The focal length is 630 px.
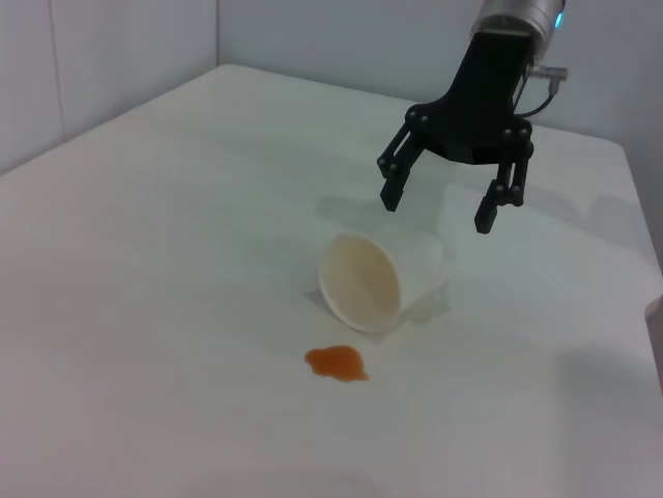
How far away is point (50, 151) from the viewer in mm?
639

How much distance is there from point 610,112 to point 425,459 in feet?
2.247

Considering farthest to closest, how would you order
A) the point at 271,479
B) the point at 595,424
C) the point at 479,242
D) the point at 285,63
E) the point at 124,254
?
the point at 285,63 → the point at 479,242 → the point at 124,254 → the point at 595,424 → the point at 271,479

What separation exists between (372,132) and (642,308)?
0.401 meters

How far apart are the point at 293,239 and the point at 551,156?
42.5cm

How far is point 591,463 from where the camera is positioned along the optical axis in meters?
0.369

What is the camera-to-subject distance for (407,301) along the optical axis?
0.478 meters

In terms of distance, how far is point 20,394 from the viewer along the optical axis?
360 millimetres

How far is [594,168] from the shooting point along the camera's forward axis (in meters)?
0.787

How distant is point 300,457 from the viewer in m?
0.346

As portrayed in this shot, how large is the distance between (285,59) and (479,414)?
71.0 centimetres

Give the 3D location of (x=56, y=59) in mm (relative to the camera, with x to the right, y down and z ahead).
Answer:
(-267, -192, 636)

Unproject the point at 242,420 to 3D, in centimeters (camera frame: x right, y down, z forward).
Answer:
(-4.7, 9.7, 36.3)

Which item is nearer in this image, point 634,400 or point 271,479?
point 271,479

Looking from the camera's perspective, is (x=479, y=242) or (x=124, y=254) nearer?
(x=124, y=254)

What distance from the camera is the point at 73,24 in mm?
648

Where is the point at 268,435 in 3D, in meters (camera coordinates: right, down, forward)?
(-0.031, 0.103, 0.356)

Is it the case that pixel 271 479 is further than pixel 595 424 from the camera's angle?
No

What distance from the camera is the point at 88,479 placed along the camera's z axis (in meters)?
0.318

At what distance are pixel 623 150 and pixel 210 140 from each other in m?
0.551

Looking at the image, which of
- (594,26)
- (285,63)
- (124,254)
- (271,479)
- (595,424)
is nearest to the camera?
(271,479)

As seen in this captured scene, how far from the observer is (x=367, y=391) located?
39.6 cm

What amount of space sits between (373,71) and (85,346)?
26.13 inches
